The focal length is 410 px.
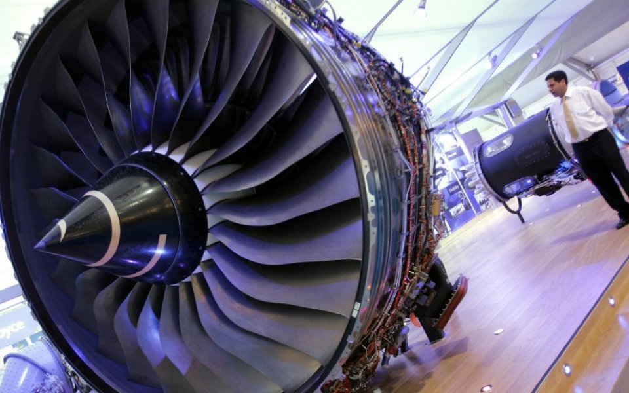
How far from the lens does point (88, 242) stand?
56.2 inches

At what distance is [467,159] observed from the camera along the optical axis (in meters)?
11.1

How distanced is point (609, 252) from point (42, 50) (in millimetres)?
2980

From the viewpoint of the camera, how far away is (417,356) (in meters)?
2.09

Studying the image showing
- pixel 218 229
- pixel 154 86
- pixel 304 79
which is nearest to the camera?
pixel 304 79

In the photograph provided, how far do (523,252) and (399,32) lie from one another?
6.15 m

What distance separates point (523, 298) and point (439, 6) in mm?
7265

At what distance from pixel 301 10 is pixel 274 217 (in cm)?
73

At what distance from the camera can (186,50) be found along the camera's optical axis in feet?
6.31

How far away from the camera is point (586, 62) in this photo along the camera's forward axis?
1748 centimetres

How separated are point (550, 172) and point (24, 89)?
4912 mm

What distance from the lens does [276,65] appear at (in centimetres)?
153

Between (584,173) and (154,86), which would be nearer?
(154,86)

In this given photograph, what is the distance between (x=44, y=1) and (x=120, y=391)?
4.04 m

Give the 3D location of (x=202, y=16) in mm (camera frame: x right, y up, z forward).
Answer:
(-416, 669, 1525)

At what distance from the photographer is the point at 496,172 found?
5227mm

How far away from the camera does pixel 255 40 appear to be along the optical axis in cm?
142

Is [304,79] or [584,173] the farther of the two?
[584,173]

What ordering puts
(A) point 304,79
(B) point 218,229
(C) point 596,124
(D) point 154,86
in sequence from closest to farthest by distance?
(A) point 304,79 → (B) point 218,229 → (D) point 154,86 → (C) point 596,124

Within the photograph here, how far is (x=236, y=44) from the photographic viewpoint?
60.0 inches

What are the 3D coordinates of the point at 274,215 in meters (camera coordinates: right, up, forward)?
(-0.15, -0.07, 1.51)

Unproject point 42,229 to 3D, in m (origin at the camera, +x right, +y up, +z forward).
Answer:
(-1.41, -0.17, 2.13)

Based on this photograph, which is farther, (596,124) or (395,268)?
(596,124)
